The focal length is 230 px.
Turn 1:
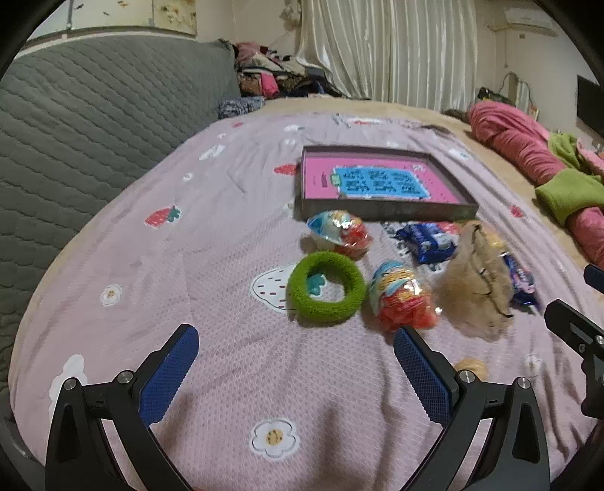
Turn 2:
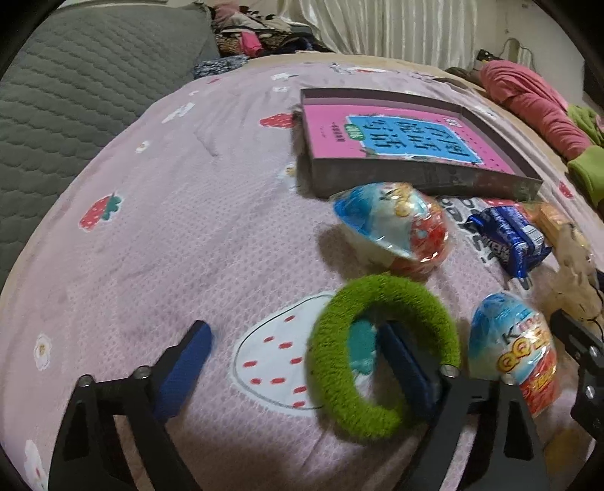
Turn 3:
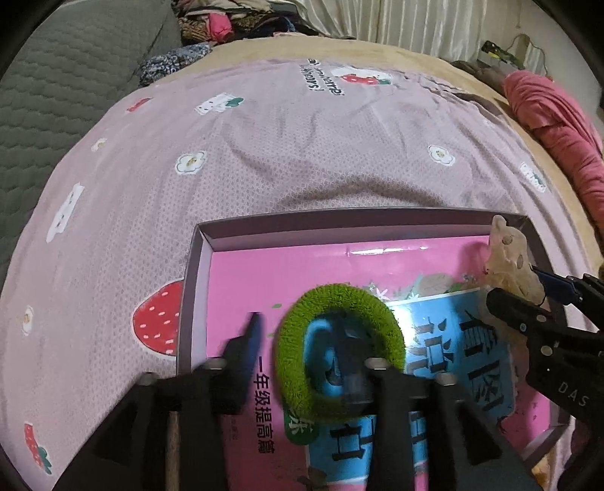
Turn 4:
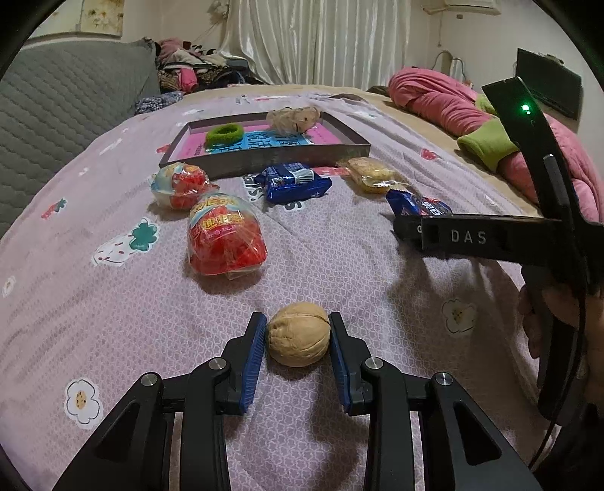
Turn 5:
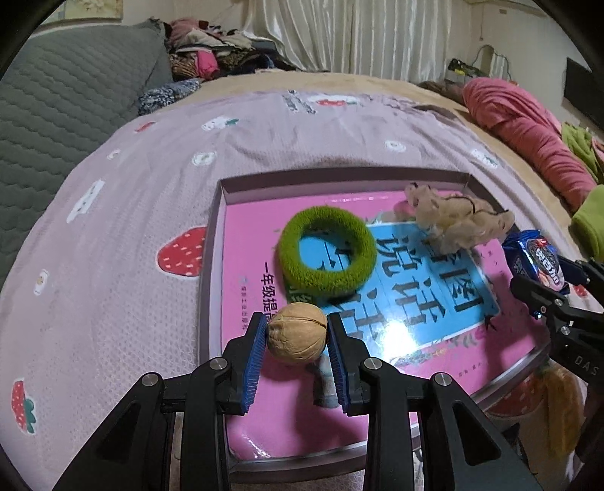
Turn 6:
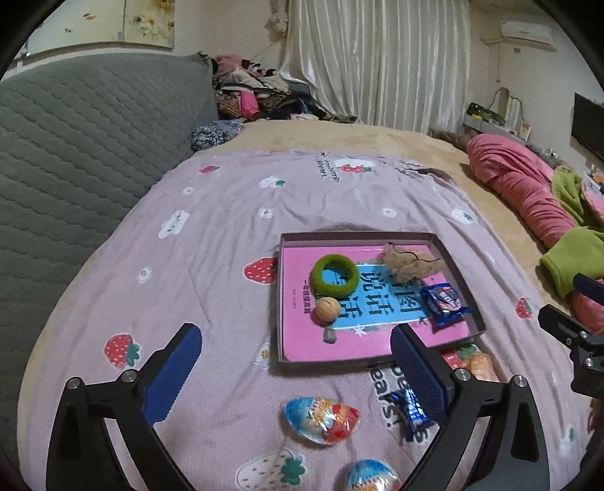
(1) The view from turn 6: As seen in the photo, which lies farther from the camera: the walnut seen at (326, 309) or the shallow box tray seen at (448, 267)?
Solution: the shallow box tray
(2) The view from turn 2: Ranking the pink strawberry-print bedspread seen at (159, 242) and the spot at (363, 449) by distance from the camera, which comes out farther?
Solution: the pink strawberry-print bedspread seen at (159, 242)
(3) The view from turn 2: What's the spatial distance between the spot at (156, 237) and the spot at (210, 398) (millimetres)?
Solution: ~122 millimeters
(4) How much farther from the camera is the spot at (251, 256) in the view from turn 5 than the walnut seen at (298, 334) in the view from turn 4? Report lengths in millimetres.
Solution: 80 millimeters
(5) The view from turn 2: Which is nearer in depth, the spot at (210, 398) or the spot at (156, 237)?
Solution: the spot at (210, 398)
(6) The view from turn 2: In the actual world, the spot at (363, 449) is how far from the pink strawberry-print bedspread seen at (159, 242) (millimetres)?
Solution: ~179 millimeters
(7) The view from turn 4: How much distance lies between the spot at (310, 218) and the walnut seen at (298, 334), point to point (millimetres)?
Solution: ~126 millimeters
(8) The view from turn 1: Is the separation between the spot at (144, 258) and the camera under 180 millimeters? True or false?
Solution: false
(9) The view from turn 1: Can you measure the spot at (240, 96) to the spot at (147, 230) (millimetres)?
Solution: ~1578 millimeters
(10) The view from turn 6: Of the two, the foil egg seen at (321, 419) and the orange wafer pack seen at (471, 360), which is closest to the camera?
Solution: the foil egg
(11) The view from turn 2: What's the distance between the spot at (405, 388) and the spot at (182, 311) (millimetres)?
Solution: ~119 millimeters
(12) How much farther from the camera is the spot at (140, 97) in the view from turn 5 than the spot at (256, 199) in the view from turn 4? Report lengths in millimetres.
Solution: 402 millimeters
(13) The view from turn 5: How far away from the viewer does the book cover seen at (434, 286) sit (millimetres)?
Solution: ~161 millimeters
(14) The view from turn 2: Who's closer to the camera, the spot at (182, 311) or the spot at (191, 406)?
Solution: the spot at (191, 406)
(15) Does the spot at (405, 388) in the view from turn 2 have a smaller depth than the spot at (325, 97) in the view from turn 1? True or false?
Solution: true
